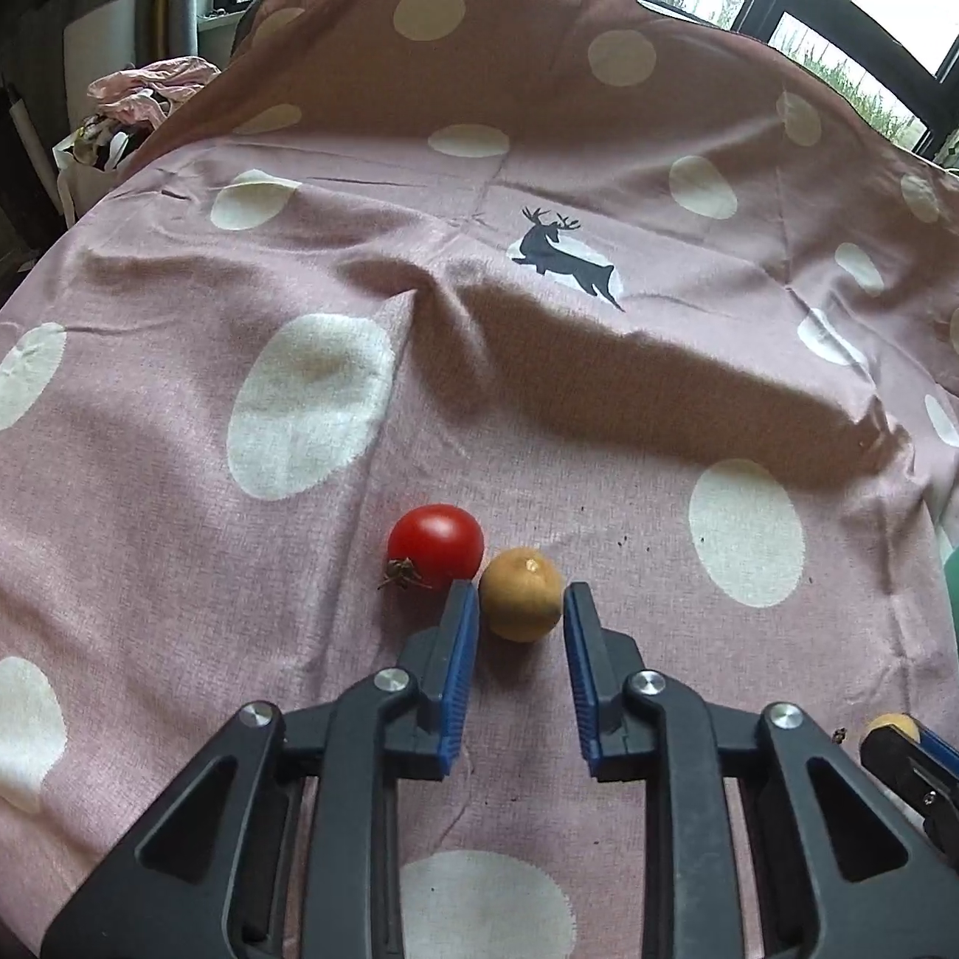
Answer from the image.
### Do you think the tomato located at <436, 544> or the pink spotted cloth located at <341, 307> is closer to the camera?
the tomato

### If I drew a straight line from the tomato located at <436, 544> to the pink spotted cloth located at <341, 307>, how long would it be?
9.6 centimeters

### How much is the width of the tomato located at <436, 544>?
2.8 centimeters

